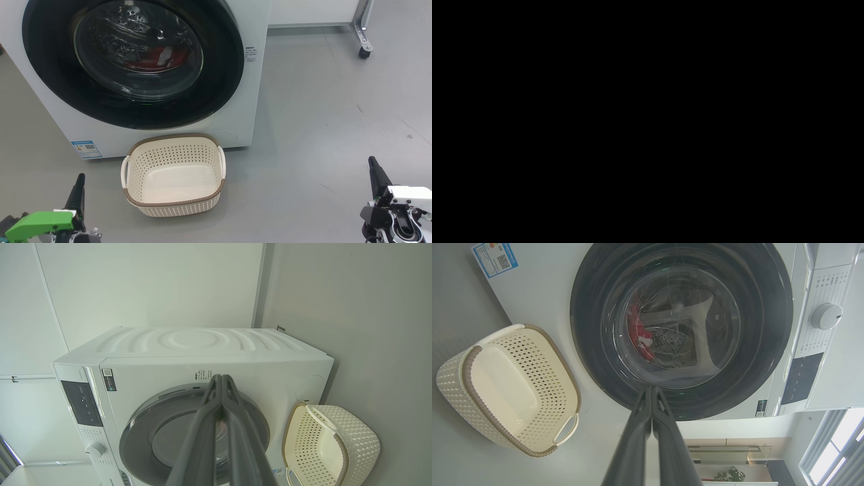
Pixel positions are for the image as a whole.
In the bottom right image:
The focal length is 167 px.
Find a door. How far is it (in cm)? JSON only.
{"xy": [769, 310], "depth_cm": 28.7}
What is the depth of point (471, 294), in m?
0.353
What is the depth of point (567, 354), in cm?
42.9
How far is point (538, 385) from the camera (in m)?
0.453
